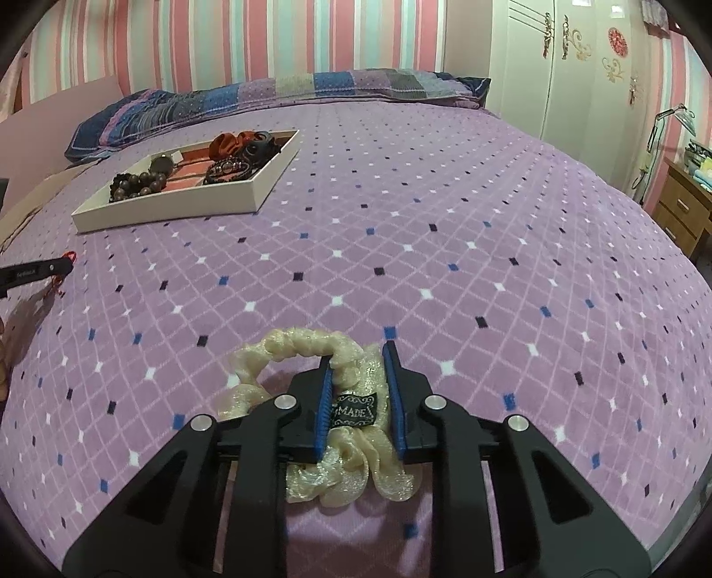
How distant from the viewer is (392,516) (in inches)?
3.03

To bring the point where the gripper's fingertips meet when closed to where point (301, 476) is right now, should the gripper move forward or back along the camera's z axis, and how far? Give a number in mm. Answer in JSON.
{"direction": "back", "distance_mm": 62}

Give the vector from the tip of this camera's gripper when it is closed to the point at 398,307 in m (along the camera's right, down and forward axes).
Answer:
(0.024, -0.023, 0.027)

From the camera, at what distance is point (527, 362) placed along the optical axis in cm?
12.3

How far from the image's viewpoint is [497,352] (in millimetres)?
129

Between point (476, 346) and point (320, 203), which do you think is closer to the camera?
point (476, 346)

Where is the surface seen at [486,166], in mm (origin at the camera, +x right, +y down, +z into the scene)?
(208, -185, 371)

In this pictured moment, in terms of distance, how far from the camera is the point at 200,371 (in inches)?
4.85

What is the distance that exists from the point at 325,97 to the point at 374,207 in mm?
987

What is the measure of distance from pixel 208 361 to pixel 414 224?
0.185 metres

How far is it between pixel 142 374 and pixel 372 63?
74.30 inches

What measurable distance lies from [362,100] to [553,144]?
3.688 feet

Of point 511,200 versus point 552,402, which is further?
point 511,200

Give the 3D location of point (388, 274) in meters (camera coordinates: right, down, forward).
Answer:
(0.022, -0.006, 0.178)

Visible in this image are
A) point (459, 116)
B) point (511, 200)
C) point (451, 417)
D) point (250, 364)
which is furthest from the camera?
point (459, 116)

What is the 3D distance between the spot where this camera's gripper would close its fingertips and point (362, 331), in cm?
1.8

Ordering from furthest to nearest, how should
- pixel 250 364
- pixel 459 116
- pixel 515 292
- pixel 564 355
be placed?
pixel 459 116
pixel 515 292
pixel 564 355
pixel 250 364

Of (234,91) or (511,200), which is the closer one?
(511,200)

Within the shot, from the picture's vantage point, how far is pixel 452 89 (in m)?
1.002

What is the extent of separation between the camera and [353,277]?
0.177 metres

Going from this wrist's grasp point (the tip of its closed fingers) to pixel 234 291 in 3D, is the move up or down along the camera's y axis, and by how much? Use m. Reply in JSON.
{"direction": "up", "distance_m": 0.031}

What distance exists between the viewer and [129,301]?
158 mm

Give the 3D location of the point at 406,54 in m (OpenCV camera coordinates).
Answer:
(0.326, -1.461, 1.274)

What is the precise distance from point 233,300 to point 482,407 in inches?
6.02

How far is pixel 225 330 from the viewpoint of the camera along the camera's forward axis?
14.4cm

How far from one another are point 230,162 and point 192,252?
0.683 ft

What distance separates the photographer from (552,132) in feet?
3.513
